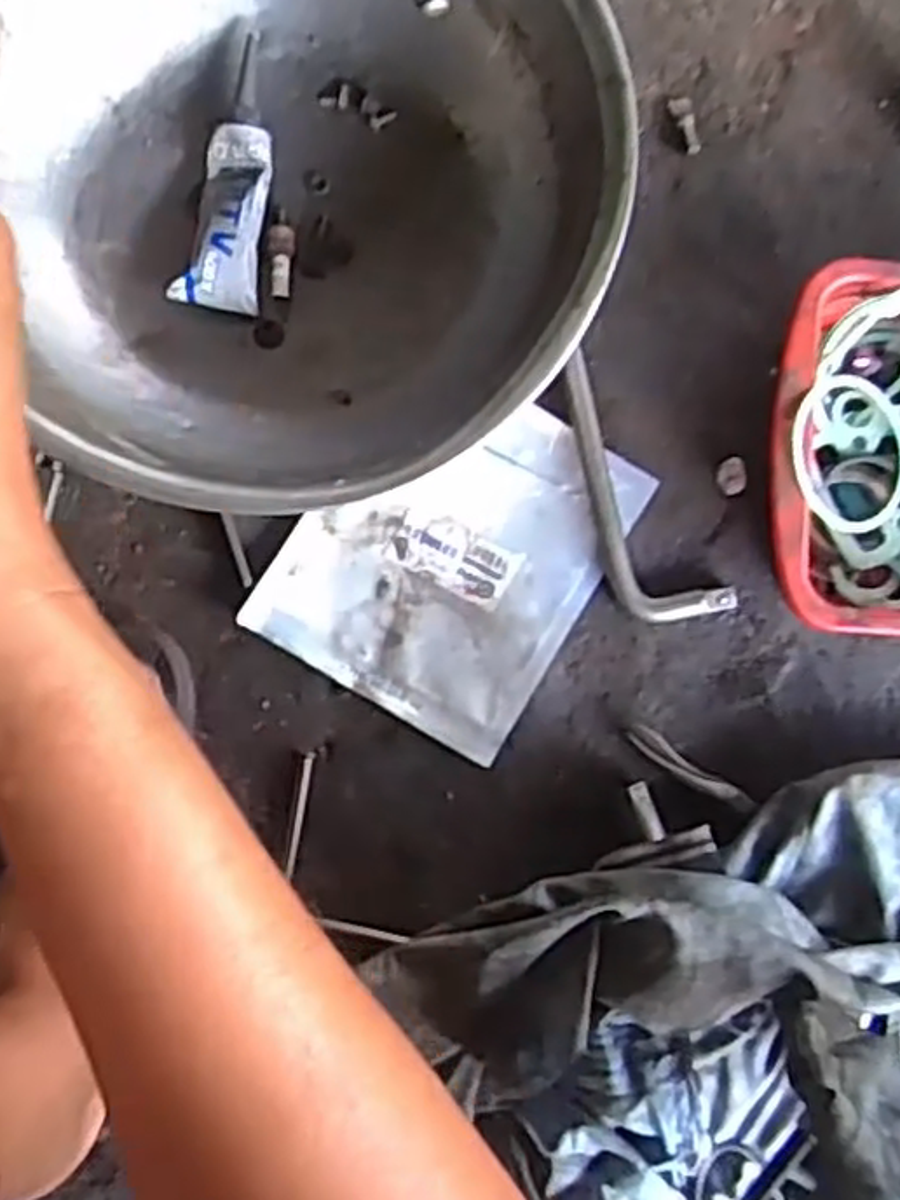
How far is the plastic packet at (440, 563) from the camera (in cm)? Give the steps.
Edges: (539, 406), (365, 700)
Physical span ≈ 19.0 cm
Apparent span = √((539 - 365)² + (700 - 406)²) = 342 px
Focal length ≈ 1100 px
Depth = focal length × physical span / apparent span = 1100 × 19.0 / 342 = 61.1 cm
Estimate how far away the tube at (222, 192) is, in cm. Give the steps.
Edges: (260, 32), (199, 307)
Physical span ≈ 15.9 cm
Apparent span = √((260 - 199)² + (307 - 32)²) = 282 px
Depth = focal length × physical span / apparent span = 1100 × 15.9 / 282 = 62.0 cm
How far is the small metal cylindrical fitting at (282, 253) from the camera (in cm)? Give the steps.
Edges: (283, 208), (274, 298)
Physical span ≈ 5.1 cm
Apparent span = √((283 - 274)² + (298 - 208)²) = 90 px
Depth = focal length × physical span / apparent span = 1100 × 5.1 / 90 = 62.3 cm
